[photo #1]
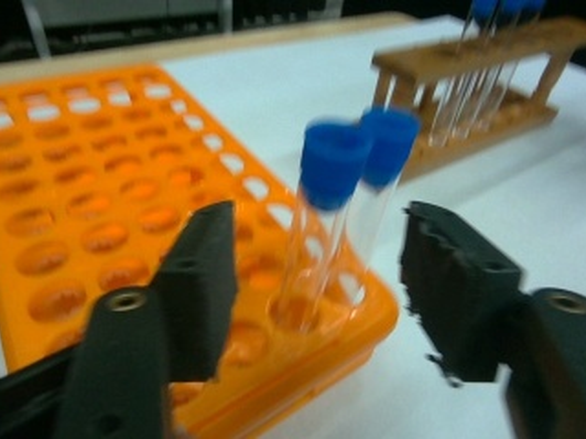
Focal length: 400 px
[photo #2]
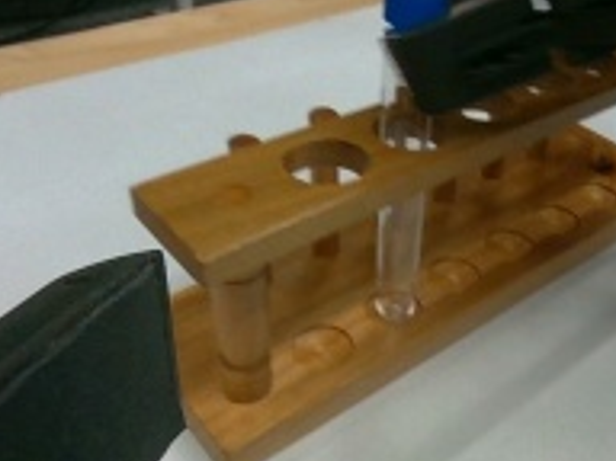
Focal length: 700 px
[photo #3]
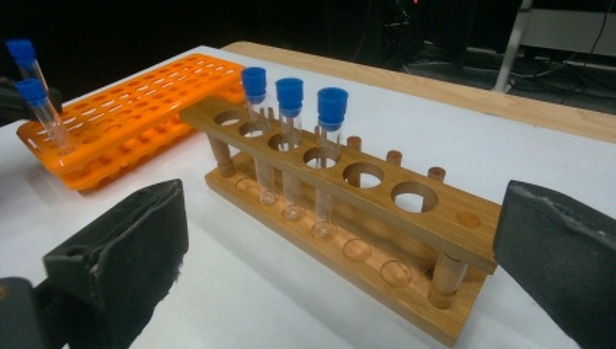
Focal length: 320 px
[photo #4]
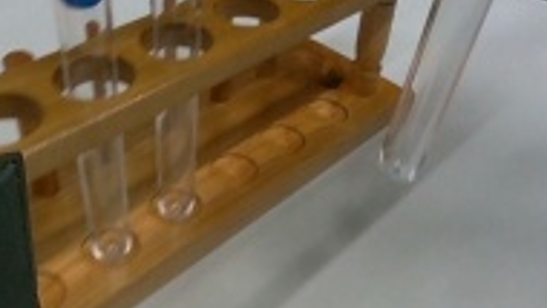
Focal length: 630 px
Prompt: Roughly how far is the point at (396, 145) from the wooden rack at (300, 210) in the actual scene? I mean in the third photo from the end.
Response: Looks like 4.6 centimetres.

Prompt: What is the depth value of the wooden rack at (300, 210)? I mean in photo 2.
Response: 17.1 centimetres, roughly.

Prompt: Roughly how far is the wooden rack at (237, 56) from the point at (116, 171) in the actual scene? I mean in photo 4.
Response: Somewhere around 5.1 centimetres.

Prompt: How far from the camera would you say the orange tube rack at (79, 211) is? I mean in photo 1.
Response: That's 16.7 centimetres.

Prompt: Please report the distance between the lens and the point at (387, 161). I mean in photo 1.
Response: It's 10.9 centimetres away.

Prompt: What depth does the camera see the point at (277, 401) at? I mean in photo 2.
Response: It's about 21.4 centimetres away.

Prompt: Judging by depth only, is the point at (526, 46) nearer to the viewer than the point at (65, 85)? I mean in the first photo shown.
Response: No

